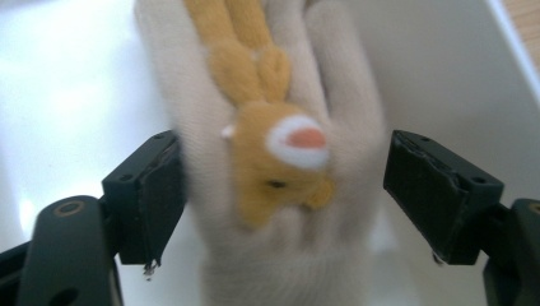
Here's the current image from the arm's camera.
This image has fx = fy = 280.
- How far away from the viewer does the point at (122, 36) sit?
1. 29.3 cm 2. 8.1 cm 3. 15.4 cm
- 3. 15.4 cm
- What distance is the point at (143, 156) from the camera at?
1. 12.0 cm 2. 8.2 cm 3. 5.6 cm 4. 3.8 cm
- 2. 8.2 cm
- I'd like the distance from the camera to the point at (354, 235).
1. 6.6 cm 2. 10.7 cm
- 2. 10.7 cm
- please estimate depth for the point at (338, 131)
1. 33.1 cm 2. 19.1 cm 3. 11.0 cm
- 3. 11.0 cm
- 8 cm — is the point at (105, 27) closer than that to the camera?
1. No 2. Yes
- 1. No
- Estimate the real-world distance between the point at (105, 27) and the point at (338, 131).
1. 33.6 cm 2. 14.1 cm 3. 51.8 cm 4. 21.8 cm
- 2. 14.1 cm
